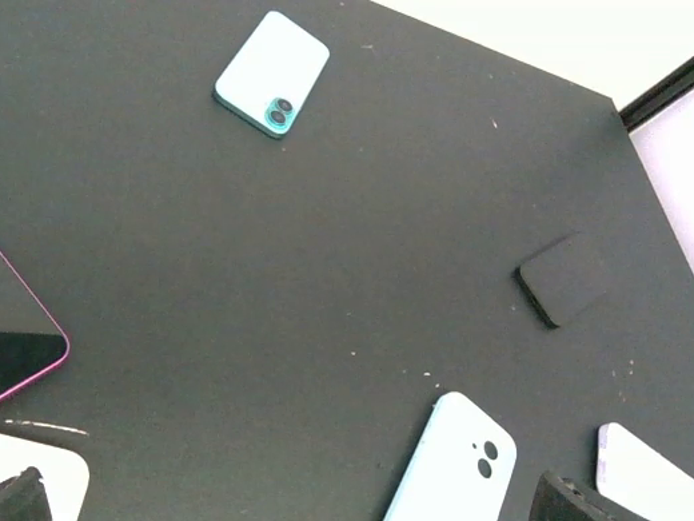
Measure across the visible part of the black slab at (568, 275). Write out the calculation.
Physical size: about 7.5 cm
Endpoints: (550, 245), (587, 306)
Apparent size = sqrt((587 - 550)^2 + (306 - 245)^2) = 71 px
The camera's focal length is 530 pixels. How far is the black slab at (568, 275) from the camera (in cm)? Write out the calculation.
Distance from the camera = focal length * physical size / apparent size = 530 * 7.5 / 71 = 56.0 cm
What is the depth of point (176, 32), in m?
0.439
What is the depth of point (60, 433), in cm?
28.3
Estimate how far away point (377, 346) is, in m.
0.402
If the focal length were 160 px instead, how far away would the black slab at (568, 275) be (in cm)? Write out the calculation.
Distance from the camera = focal length * physical size / apparent size = 160 * 7.5 / 71 = 16.9 cm
